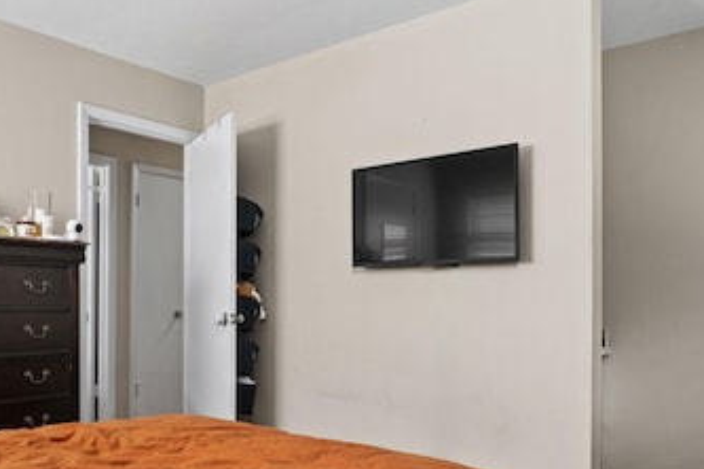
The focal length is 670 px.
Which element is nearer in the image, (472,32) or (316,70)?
(472,32)

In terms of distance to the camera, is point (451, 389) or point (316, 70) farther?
point (316, 70)

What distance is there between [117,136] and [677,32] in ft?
11.7

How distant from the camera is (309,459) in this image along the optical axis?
1.58 m

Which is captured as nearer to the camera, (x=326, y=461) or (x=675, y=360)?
(x=326, y=461)

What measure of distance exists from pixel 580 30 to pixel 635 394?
1.96m

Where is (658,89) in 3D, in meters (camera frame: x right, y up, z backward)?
(1.64, 0.77, -3.80)

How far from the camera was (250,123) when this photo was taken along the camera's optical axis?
4267mm

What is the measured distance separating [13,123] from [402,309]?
2.21 m

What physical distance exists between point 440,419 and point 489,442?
276 millimetres

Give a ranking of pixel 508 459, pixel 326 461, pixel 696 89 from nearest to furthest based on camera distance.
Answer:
pixel 326 461 < pixel 508 459 < pixel 696 89

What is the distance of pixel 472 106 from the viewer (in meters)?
3.36

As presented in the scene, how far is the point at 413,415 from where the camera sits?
3425mm

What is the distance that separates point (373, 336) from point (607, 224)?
148 cm

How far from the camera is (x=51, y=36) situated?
358 centimetres

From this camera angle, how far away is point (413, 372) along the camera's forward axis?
136 inches

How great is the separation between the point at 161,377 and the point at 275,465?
366 cm

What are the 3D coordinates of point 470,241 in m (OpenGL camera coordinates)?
(0.56, -0.04, -3.26)

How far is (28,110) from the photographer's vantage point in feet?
11.3

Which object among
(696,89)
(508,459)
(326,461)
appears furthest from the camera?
(696,89)

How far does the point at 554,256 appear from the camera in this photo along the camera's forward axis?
3.04 metres

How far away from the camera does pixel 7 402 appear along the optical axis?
8.70ft

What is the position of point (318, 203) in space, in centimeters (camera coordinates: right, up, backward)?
(-20, 17, -390)
